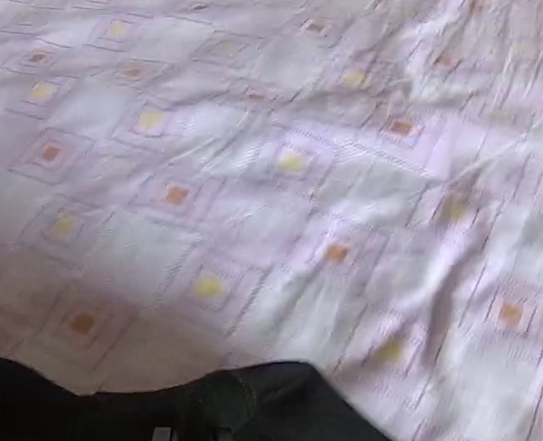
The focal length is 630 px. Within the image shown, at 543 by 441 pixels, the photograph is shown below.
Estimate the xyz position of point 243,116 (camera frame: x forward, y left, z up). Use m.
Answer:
(0.337, 0.014, 0.056)

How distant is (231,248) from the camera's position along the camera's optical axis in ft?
0.94

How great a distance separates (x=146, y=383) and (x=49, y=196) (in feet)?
0.41

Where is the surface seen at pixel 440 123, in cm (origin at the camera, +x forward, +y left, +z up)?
(32.6, -9.0, 5.3)

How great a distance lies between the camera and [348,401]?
0.23 meters

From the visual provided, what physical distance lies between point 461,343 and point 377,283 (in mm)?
45

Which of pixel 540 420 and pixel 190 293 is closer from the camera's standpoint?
pixel 540 420

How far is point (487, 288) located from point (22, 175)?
0.25m

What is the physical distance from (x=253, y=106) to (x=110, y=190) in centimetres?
9.1

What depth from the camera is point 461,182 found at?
0.30 meters

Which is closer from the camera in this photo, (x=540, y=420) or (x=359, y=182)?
(x=540, y=420)

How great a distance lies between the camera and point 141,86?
14.27 inches

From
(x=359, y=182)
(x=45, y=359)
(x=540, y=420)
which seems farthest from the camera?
(x=359, y=182)

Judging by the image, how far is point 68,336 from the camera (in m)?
0.26

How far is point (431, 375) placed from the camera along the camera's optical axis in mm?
238

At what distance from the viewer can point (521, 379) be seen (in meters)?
0.24

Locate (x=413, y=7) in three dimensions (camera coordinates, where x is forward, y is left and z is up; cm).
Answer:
(40.1, -9.7, 14.4)

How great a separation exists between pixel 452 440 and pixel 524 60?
24.9 cm

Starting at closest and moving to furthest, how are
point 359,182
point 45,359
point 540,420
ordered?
point 540,420 → point 45,359 → point 359,182

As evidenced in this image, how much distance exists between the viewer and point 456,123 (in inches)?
12.84

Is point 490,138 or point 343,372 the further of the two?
point 490,138

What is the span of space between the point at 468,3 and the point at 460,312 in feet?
0.82

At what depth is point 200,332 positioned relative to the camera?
0.849 ft
